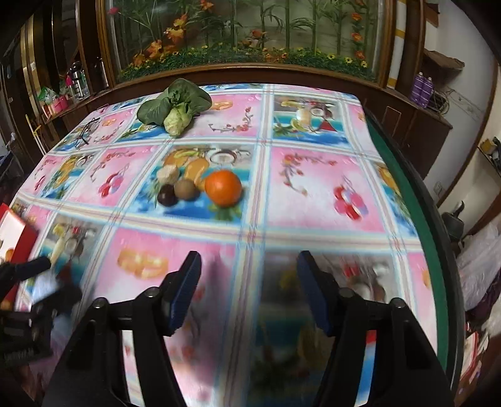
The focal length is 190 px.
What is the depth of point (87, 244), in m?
0.142
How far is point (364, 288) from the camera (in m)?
0.118
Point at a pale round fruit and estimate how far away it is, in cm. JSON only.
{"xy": [167, 174], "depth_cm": 18.4}
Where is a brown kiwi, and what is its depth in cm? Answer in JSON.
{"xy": [186, 188], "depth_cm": 16.5}
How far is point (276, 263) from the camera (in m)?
0.136
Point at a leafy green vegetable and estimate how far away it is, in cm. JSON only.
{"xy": [175, 106], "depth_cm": 24.5}
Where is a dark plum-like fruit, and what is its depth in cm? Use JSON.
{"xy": [166, 195], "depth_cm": 16.4}
